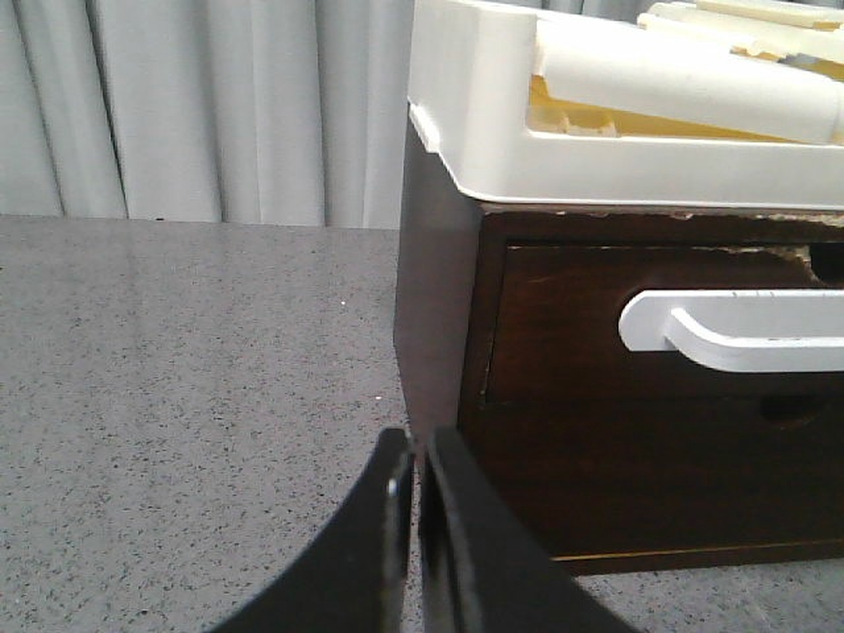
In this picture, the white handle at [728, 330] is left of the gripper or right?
right
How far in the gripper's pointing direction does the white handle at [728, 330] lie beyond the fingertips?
16.4 centimeters
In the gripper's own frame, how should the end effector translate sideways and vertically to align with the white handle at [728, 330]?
right by 13.7 centimeters / down by 4.6 centimeters
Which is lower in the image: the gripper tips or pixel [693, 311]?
the gripper tips
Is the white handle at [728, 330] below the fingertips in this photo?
no
